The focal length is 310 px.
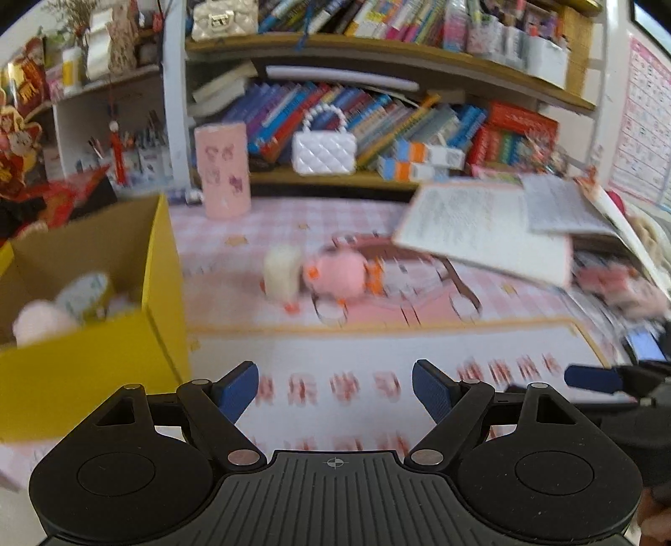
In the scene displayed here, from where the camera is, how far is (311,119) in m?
0.56

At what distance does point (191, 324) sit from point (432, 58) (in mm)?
642

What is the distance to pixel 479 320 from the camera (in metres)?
0.35

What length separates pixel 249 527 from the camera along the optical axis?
0.132 feet

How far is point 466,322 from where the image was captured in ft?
1.13

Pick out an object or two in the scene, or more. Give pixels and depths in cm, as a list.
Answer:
- yellow cardboard box (87, 357): 15.1 cm
- small cream block (282, 279): 33.2 cm
- pink plush toy (335, 275): 33.8 cm

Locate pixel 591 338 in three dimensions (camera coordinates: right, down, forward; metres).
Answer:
(0.349, 0.066, 0.323)

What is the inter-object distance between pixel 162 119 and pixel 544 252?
36.77 inches

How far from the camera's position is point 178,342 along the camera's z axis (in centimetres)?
23.5

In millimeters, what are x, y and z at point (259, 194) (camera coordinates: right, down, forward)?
(-163, -202, 627)

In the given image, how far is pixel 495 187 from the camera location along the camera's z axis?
51.2 cm

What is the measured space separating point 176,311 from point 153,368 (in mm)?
96

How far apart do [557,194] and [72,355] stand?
693mm

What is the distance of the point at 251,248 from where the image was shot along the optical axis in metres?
0.44

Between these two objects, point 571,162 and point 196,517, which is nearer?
point 196,517

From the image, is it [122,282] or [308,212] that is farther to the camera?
[308,212]

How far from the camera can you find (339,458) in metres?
0.06

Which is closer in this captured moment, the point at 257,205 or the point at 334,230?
the point at 334,230
